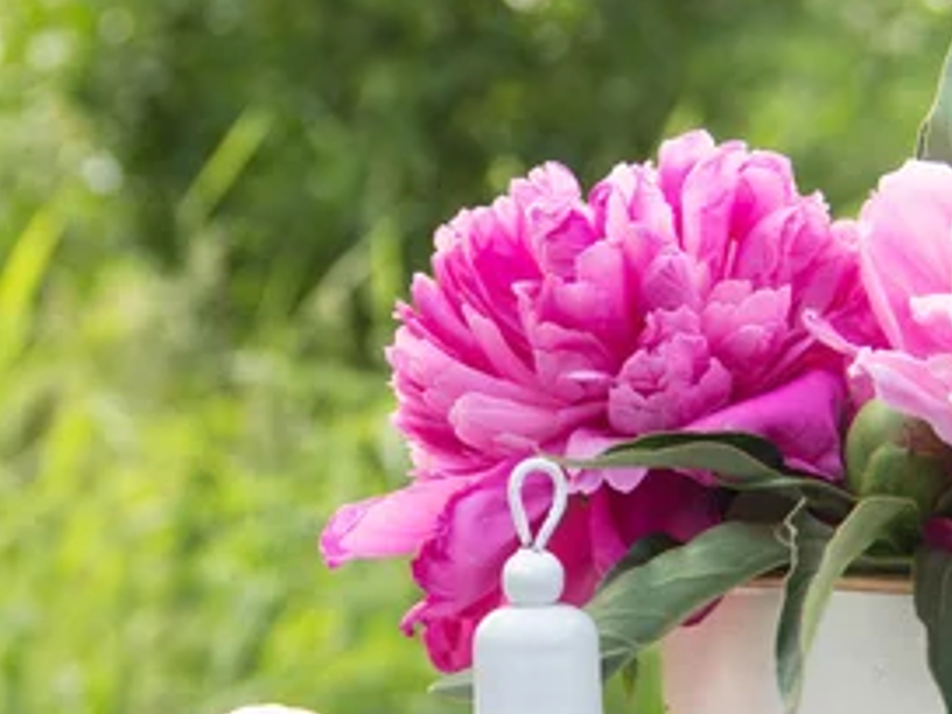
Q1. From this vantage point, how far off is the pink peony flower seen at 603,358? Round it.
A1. 60 centimetres.

